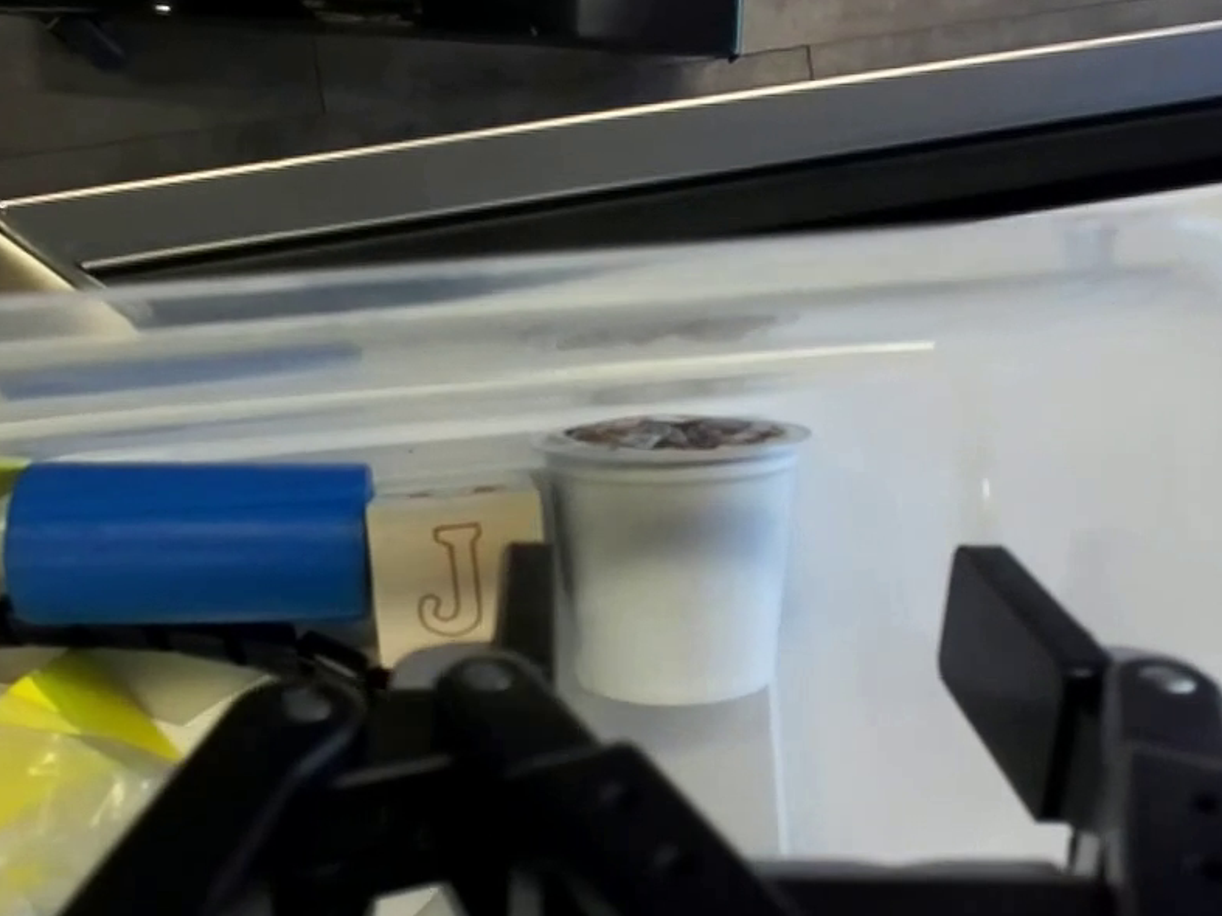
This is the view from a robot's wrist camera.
required jaw opening for the blue cylinder = 2.9 centimetres
the blue cylinder maximum length = 6.3 centimetres
true distance the small white cup near <671, 511> to the blue cylinder near <146, 542> = 9.3 centimetres
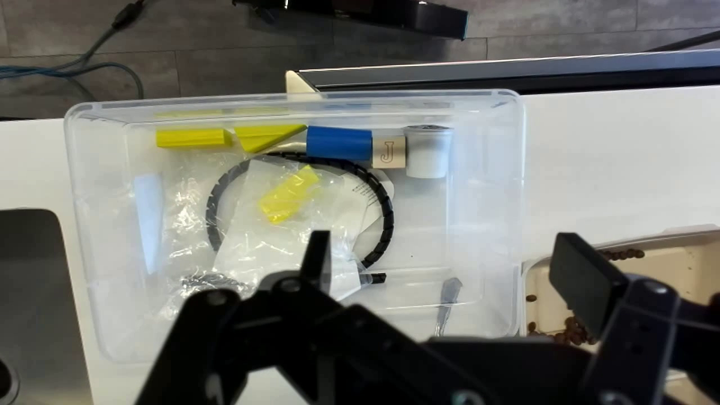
required jaw opening for the wooden block near <388, 145> = 3.1 centimetres
true distance the wooden block near <388, 145> to the white container near <458, 210> = 10.5 centimetres
